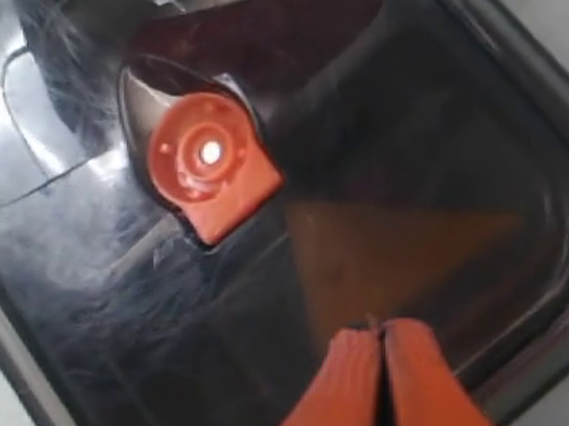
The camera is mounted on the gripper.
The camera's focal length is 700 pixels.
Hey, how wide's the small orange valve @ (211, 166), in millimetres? 29 mm
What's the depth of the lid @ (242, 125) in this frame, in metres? 0.178 m
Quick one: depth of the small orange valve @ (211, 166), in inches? 7.0 in
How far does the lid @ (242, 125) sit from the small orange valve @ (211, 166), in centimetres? 1.3 cm
